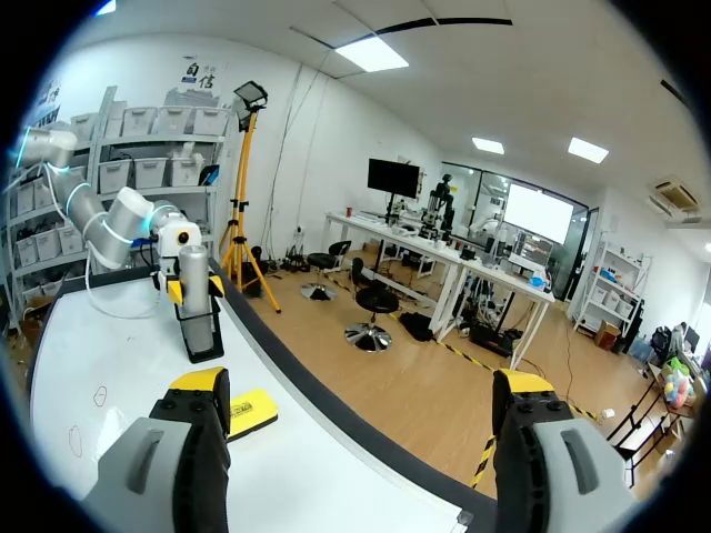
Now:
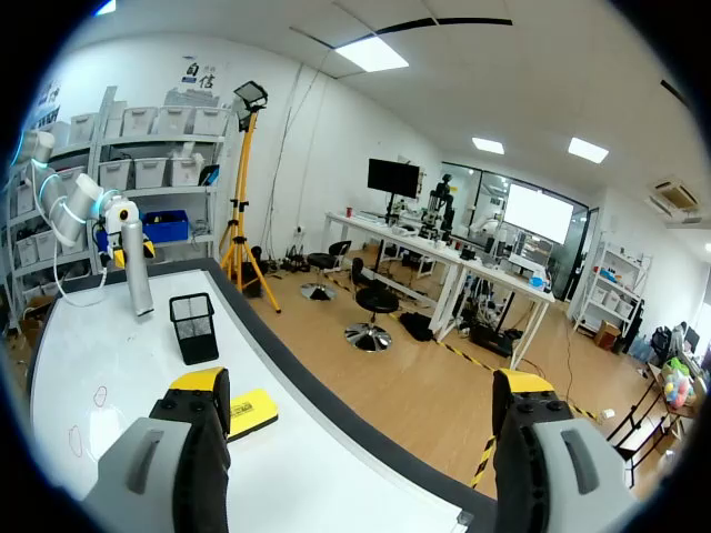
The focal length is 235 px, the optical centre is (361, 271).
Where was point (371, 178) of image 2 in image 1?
[371, 178]
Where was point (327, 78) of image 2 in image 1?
[327, 78]
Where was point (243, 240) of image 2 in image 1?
[243, 240]
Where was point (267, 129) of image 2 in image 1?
[267, 129]
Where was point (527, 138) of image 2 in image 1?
[527, 138]
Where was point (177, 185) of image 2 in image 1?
[176, 185]
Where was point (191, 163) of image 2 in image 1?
[191, 163]
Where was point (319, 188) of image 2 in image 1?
[319, 188]
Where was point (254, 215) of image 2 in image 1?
[254, 215]
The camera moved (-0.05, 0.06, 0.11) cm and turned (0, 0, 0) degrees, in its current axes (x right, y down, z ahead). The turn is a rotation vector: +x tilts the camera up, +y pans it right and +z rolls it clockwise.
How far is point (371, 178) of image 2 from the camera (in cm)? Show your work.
In image 1: (371, 178)
Lens distortion: small
Corrected for the turn = (371, 178) rotated by (0, 0, 0) degrees = (371, 178)
Disparity in x = 371 - 371 = 0 px, too small to triangulate
Depth by eye ~ 253.0 cm
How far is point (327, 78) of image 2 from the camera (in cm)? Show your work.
In image 1: (327, 78)
Lens distortion: too large to triangulate
Depth by eye ~ 234.2 cm
